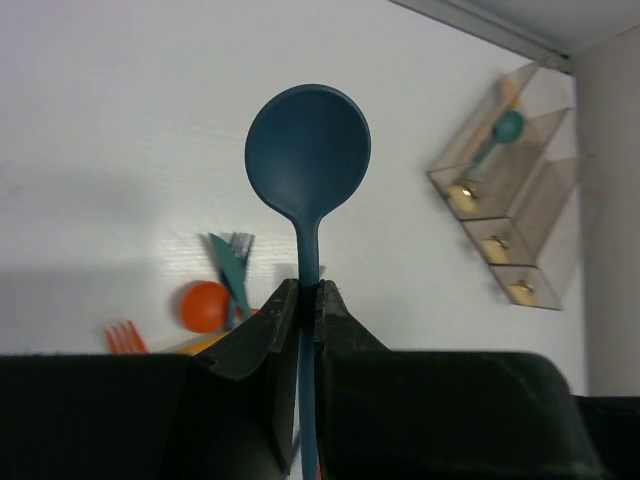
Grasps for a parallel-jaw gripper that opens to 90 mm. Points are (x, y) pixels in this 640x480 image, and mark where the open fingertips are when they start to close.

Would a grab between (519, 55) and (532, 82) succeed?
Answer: Yes

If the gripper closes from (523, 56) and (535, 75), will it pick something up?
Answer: Yes

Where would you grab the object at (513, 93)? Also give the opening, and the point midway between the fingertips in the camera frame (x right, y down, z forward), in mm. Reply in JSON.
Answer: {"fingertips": [[516, 56], [533, 82]], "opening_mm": 50, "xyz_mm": [289, -251, 553]}

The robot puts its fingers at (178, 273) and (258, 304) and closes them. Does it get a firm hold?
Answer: Yes

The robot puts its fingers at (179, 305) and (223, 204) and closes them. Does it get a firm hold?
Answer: No

